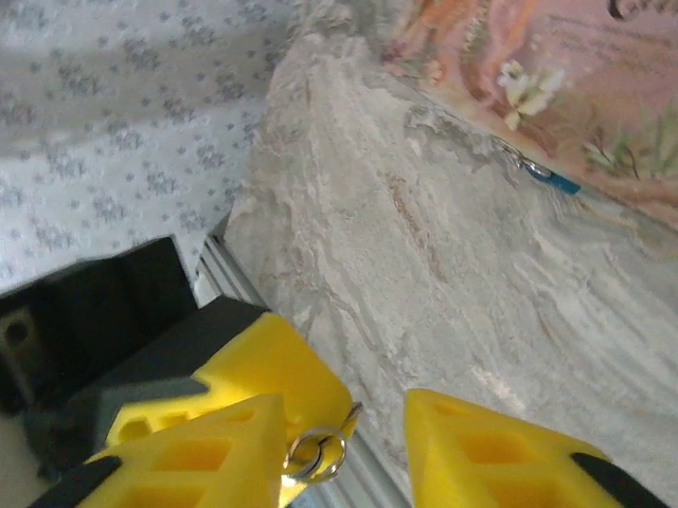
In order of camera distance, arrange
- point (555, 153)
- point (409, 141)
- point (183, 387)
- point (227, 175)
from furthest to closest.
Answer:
point (227, 175) > point (409, 141) > point (555, 153) > point (183, 387)

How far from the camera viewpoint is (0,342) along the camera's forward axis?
117 millimetres

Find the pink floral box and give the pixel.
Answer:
[572, 95]

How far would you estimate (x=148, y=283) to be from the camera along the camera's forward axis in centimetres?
14.9

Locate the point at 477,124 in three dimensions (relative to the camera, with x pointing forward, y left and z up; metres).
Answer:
(0.225, -0.075, 0.071)

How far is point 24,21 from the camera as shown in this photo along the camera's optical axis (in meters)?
0.489

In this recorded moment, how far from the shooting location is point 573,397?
0.824 feet

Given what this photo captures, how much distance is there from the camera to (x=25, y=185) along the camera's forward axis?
562mm

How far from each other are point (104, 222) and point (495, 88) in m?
0.618

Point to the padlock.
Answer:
(553,180)

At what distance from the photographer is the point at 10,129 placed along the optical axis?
526mm

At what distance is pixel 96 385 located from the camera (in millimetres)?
110

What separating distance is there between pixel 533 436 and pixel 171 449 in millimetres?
60

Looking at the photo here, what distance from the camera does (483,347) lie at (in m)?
0.301

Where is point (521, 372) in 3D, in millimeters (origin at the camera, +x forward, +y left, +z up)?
(278, -122, -79)

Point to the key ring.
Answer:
(318, 453)

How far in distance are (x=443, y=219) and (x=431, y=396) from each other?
269mm

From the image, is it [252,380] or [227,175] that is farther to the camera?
[227,175]

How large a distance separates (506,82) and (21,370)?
9.29 inches
